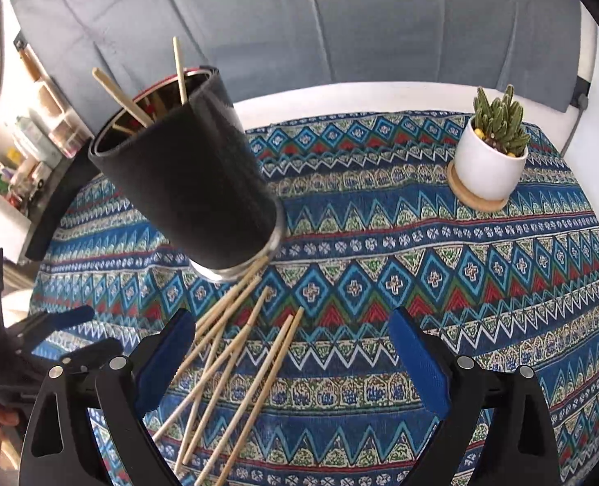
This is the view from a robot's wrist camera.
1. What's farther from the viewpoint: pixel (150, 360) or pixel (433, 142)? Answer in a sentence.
I'd go with pixel (433, 142).
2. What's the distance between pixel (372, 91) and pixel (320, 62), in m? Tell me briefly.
Straight line: 0.10 m.
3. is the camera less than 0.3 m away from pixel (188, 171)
yes
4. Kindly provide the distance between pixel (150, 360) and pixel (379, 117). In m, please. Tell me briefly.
About 0.37 m.
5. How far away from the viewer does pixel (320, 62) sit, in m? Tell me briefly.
Estimated at 0.34 m.
